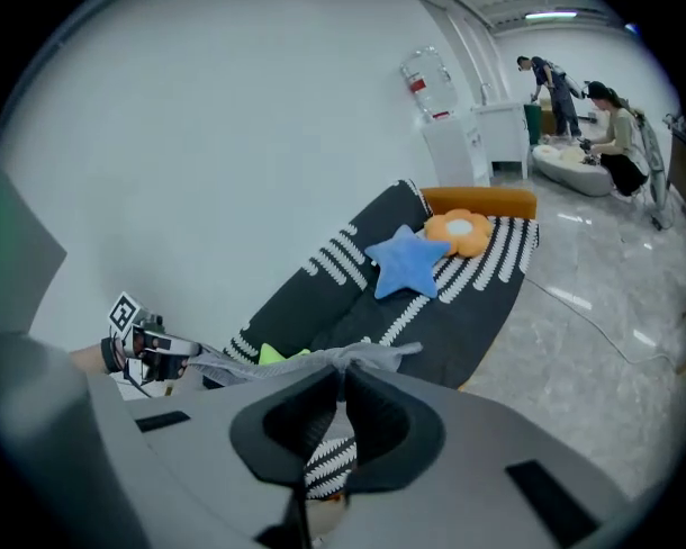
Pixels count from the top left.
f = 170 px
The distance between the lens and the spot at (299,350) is 779 millimeters.
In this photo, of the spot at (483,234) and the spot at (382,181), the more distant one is the spot at (382,181).
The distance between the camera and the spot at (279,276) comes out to 760 millimeters.
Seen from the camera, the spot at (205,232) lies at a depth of 557 millimeters.
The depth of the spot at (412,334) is 578 millimeters.
